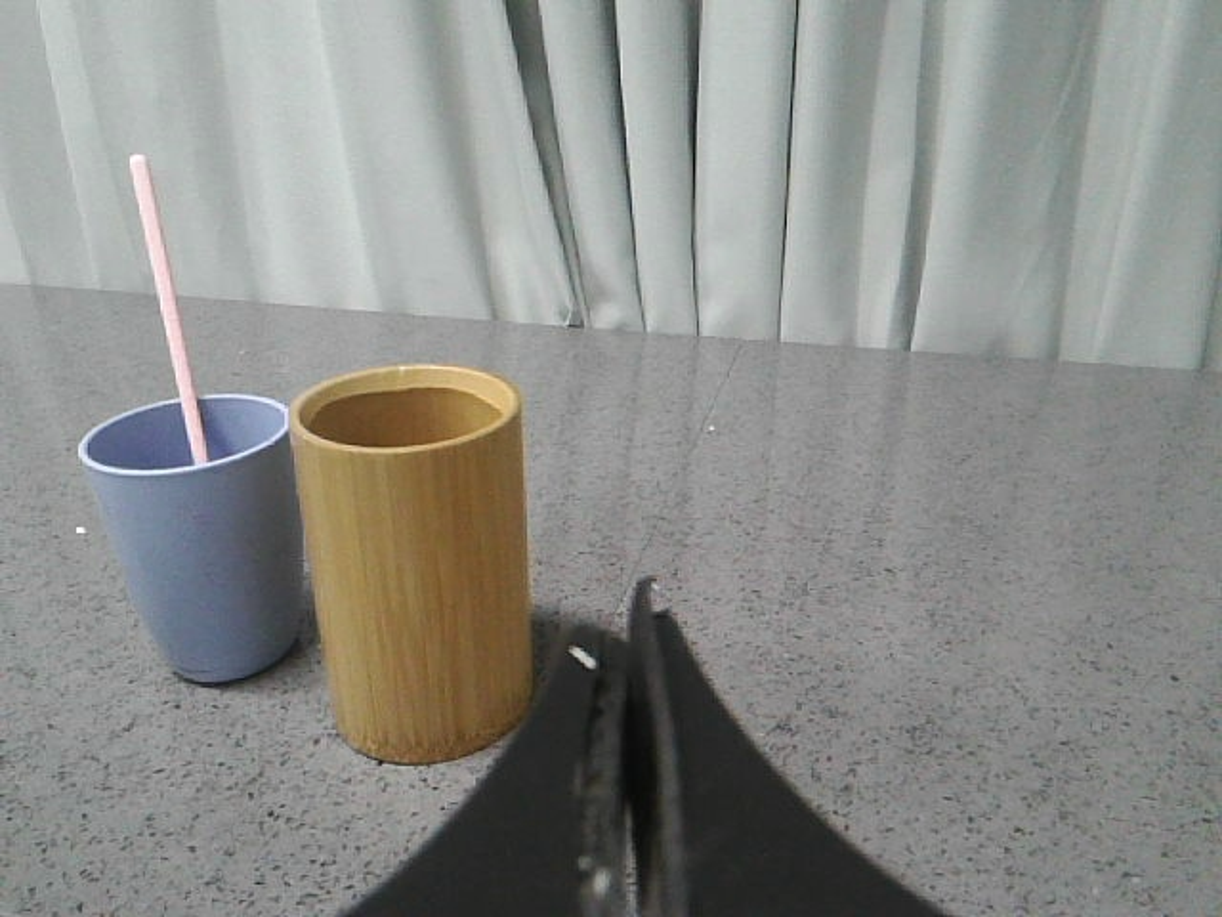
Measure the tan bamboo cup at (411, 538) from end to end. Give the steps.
Actual size ≈ 15.1 cm
Opposite edges: (403, 365), (422, 760)
Size in pixels = √((422 − 403)² + (760 − 365)²) = 395 px
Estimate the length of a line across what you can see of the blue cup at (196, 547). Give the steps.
Actual size ≈ 12.0 cm
Opposite edges: (179, 401), (213, 682)
Size in pixels = √((213 − 179)² + (682 − 401)²) = 283 px
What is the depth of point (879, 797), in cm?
33.5
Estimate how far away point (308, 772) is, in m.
0.35
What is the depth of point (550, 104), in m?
0.79
